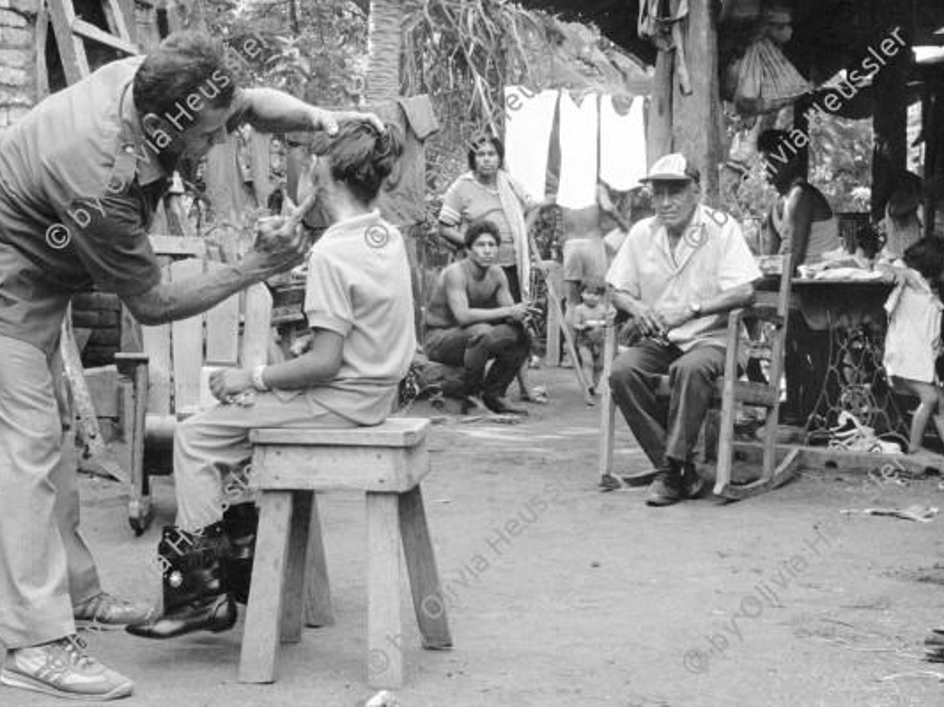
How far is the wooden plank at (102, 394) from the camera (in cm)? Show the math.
Edges: (100, 366), (107, 418)
Real size ≈ 32.1 cm
Size in pixels = √((107 − 100)² + (418 − 366)²) = 52 px
Focal length ≈ 1330 px
Depth = focal length × real size ÷ size in pixels = 1330 × 32.1 ÷ 52 = 821.0 cm
